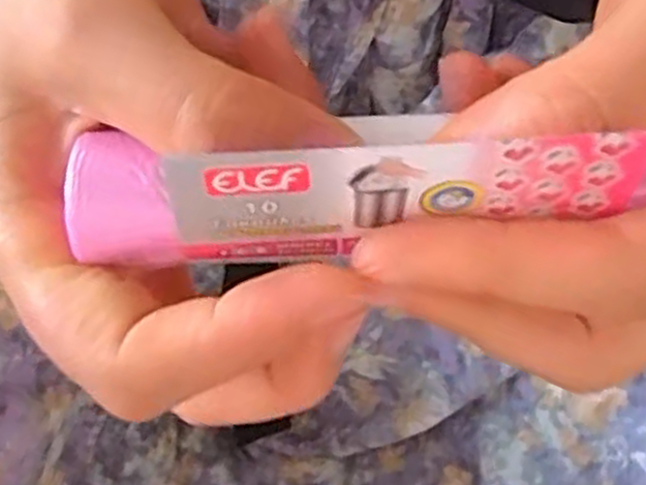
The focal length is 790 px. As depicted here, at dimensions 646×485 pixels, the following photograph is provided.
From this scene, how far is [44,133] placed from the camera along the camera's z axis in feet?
0.499

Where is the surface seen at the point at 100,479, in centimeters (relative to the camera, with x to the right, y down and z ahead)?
(-10.7, 11.3, 38.2)

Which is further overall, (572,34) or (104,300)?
(572,34)

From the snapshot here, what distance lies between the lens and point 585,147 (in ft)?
0.421

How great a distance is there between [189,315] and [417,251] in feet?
0.135

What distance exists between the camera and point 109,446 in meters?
0.384

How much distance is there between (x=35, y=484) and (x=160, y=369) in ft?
0.770

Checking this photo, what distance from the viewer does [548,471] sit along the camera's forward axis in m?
0.386

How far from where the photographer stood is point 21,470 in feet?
1.051

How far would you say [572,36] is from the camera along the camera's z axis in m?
0.319

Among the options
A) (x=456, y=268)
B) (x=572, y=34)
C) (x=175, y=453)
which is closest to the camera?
(x=456, y=268)

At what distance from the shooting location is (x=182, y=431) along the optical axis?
430 mm

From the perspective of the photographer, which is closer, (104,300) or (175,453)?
(104,300)

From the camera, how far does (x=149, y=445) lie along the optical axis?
15.95 inches

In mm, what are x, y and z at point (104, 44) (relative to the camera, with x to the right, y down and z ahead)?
(-38, -35, 133)

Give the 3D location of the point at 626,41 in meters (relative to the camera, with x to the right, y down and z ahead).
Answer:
(0.049, -0.032, 0.129)

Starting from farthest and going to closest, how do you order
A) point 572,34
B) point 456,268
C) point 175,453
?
point 175,453
point 572,34
point 456,268

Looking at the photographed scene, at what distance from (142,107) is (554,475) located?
1.028 ft

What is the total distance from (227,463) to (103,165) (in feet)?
1.085

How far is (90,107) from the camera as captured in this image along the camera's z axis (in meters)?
0.142

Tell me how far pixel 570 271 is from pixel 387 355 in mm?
268

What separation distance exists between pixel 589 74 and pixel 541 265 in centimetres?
3.2
